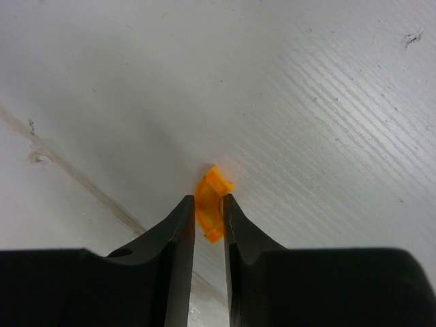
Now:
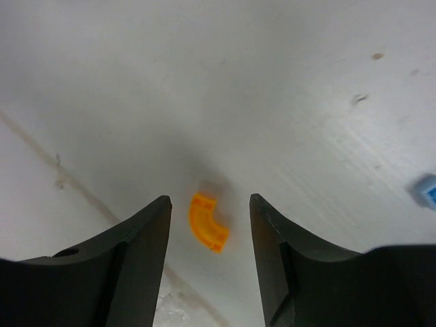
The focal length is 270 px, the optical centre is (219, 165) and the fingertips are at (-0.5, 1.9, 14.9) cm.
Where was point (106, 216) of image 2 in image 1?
[93, 193]
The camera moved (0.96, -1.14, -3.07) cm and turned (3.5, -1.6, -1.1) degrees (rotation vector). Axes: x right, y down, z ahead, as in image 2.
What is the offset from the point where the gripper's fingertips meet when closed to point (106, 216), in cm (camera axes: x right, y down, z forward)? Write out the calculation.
In image 1: (93, 193)
Lens distortion: small
Without the rotation = (93, 193) rotated by (-3.5, 1.6, 1.1) degrees = (100, 207)
Disparity in y = 207 - 216 = -9 px, too small to triangulate
Estimated depth ≈ 19.7 cm
Right of the camera = (x - centre x) * depth / focal length = (106 - 219) * 19.7 / 270 = -8.2 cm
Down from the camera = (y - centre y) * depth / focal length = (216 - 165) * 19.7 / 270 = 3.7 cm
From the fingertips = (right, down, depth) - fingertips = (-8.2, 3.7, 19.7) - (-0.5, 1.9, 14.9) = (-7.7, 1.8, 4.8) cm
Between the fingers? no
